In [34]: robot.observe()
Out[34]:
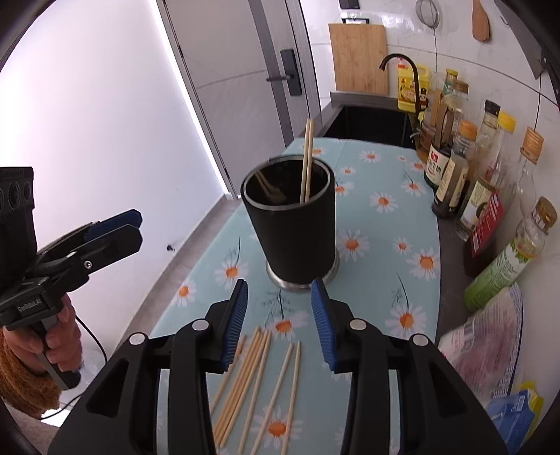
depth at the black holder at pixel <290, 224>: 21.6 cm
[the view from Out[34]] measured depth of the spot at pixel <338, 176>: 48.2 cm
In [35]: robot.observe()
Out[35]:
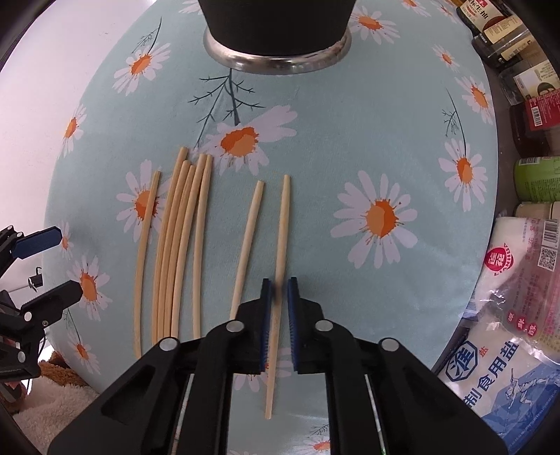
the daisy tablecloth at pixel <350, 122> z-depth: 12.0 cm
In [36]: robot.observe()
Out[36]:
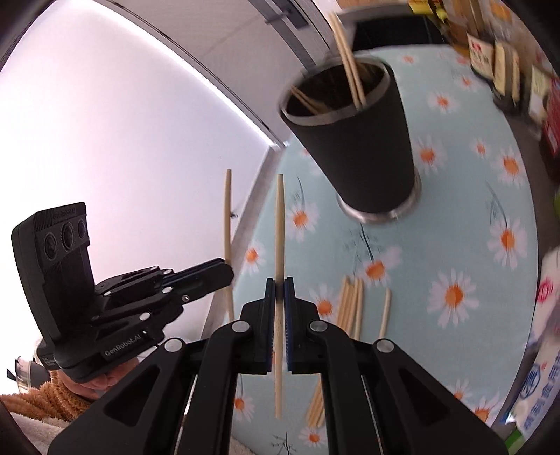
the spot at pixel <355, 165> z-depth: 16.6 cm
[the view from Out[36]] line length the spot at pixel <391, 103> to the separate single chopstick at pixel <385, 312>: 20.0 cm
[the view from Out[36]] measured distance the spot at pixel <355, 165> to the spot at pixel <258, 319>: 14.3 cm
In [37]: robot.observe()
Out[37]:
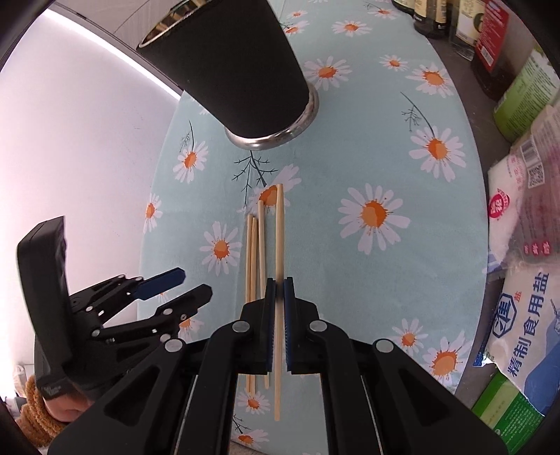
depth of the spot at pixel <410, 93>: 16.7 cm
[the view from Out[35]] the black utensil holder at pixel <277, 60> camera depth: 11.0 cm
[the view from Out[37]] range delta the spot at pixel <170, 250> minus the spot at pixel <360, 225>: 7.6 cm
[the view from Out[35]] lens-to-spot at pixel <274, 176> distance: 12.3 cm
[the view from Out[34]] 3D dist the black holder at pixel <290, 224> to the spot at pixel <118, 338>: 170.0 cm
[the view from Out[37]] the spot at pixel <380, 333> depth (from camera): 15.5 cm
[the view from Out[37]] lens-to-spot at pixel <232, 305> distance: 20.9 cm
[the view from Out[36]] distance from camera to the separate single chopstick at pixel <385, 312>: 20.1 cm
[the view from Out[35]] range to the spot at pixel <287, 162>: 12.3 cm
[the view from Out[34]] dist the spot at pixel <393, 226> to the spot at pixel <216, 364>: 37.8 cm
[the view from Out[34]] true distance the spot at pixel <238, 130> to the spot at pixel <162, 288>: 129.3 cm
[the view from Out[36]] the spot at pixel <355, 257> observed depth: 24.7 cm
